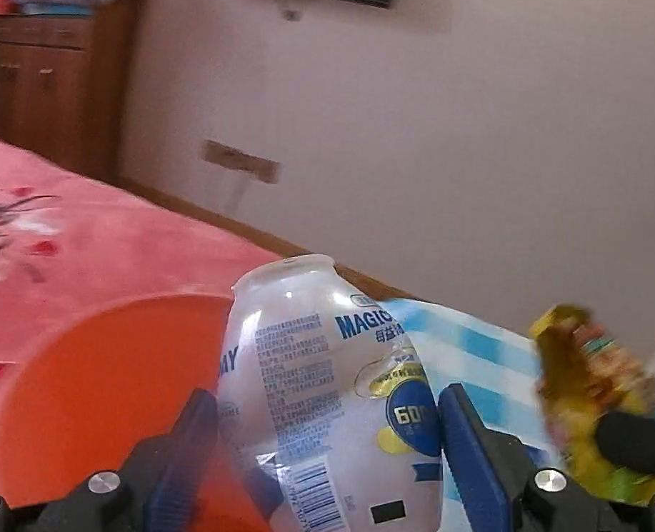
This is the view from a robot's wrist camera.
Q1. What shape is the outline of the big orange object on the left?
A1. Round

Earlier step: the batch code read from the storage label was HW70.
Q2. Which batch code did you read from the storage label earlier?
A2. The batch code was HW70.

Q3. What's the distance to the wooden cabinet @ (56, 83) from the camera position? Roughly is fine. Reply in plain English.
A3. The wooden cabinet @ (56, 83) lies at roughly 1.5 m from the camera.

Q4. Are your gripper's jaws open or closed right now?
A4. Open, around the white container

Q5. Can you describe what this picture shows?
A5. Your gripper's two jaws are on either side of a white labelled container, with an orange round object, a pink patterned cloth, a blue and white checked cloth and a shiny gold package nearby, in front of a plain wall.

